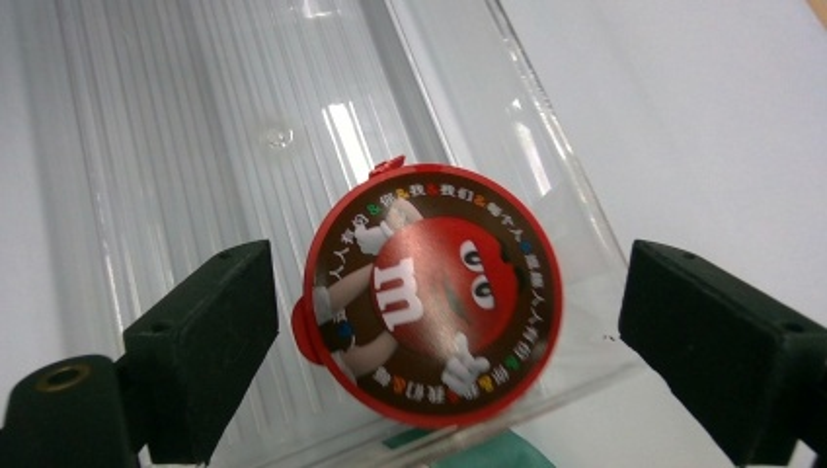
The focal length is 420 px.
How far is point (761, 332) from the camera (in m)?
0.062
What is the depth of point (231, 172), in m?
0.182
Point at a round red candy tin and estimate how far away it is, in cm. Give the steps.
Pixel: (430, 309)
Endpoints: (315, 236), (549, 353)
Span in the image = √((549 - 315)² + (353 - 236)²) = 262 px
Physical span ≈ 6.2 cm
Depth = focal length × physical span / span in the image = 420 × 6.2 / 262 = 9.9 cm
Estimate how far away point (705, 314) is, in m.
0.073
